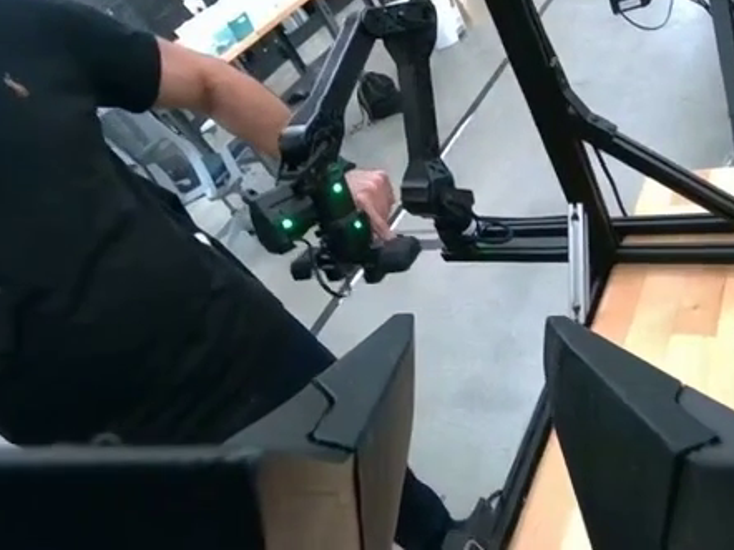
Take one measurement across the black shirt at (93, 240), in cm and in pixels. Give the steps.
Real span ≈ 54.0 cm
Edges: (93, 10), (93, 434)
Span in pixels = 434 − 10 = 424 px
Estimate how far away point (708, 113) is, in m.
2.286
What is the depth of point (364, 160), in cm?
374.0
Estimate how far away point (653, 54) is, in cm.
290.8
